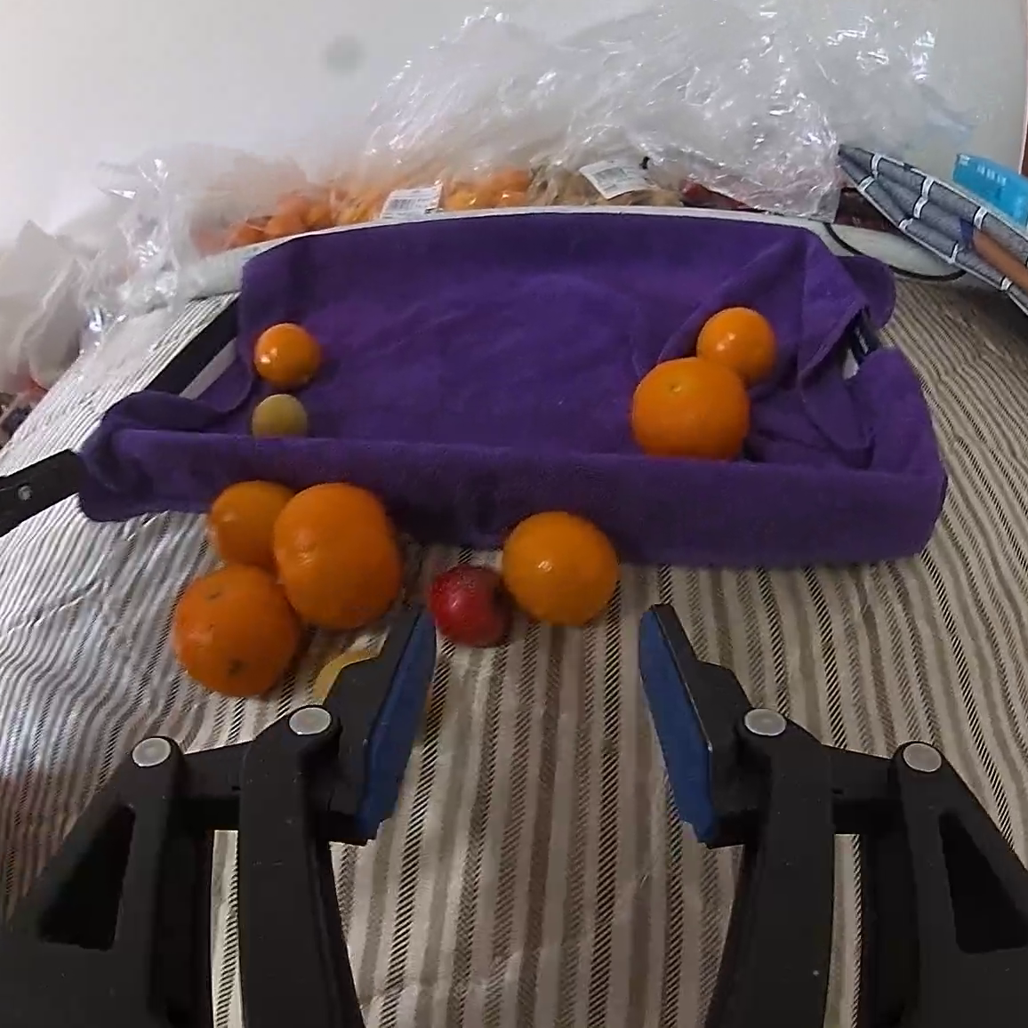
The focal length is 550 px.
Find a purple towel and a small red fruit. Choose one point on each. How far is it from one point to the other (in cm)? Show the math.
Purple towel: pixel (526, 316), depth: about 26.8 cm
Small red fruit: pixel (470, 605), depth: about 14.5 cm
Gap across the image: about 11.6 cm
Depth gap = 26.8 - 14.5 = 12.3 cm
Straight-line distance = sqrt(gap across the image^2 + depth gap^2) = sqrt(11.6^2 + 12.3^2) = 16.9 cm
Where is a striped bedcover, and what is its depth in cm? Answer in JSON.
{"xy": [926, 716], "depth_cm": 11.6}
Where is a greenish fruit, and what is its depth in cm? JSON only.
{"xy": [278, 414], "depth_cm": 20.7}
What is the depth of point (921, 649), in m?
0.130
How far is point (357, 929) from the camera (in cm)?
9.4
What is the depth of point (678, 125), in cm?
32.2
